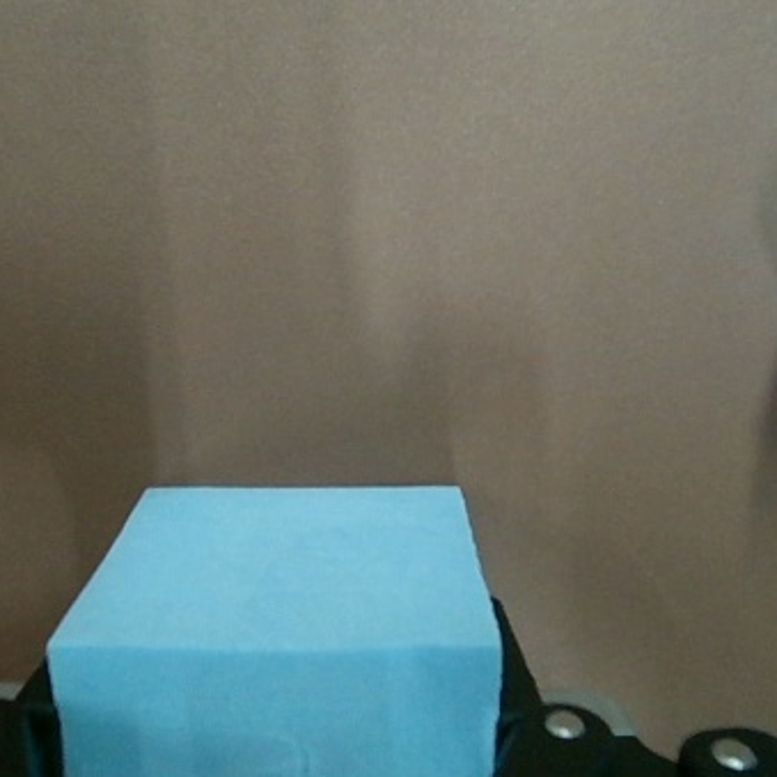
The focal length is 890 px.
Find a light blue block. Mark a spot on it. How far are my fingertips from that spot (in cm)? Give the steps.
Where the fingertips would meet: at (295, 671), depth ≈ 16.4 cm
Light blue block: at (276, 663), depth ≈ 11.9 cm
Ahead = object depth - fingertip depth = 11.9 - 16.4 = -4.5 cm
Right of the fingertips ≈ 0.0 cm
Down from the fingertips ≈ -1.8 cm
Distance = √(ahead² + right² + down²) = √((-4.5)² + 0.0² + (-1.8)²) = 4.8 cm
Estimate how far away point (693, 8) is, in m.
0.158
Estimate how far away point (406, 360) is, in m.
0.167
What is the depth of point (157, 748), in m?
0.122
